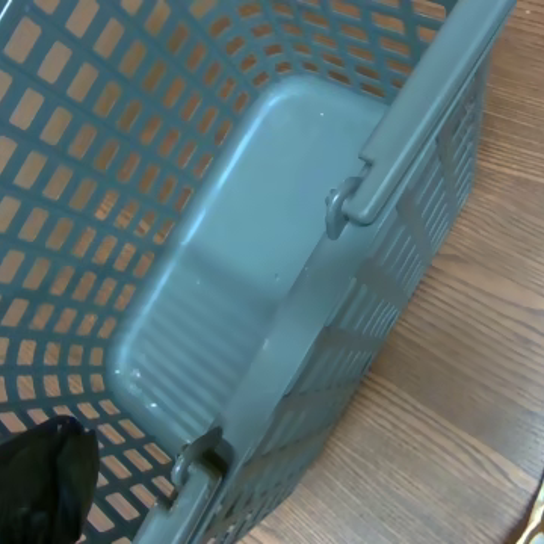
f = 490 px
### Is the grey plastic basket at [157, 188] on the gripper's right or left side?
Left.

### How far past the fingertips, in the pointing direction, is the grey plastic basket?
35.6 centimeters.

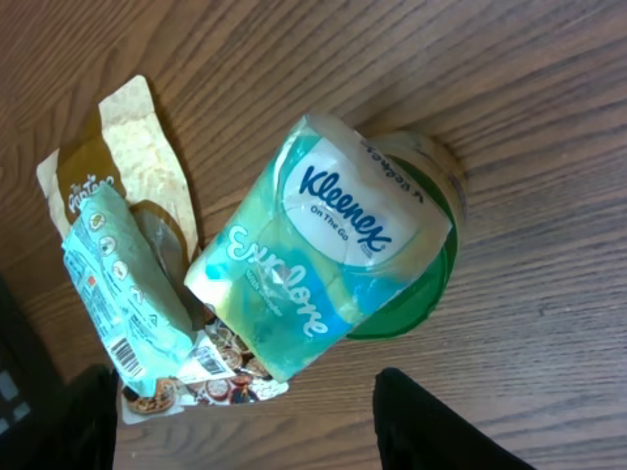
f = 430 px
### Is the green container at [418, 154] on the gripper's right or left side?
Right.

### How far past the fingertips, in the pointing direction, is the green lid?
4.7 centimeters.

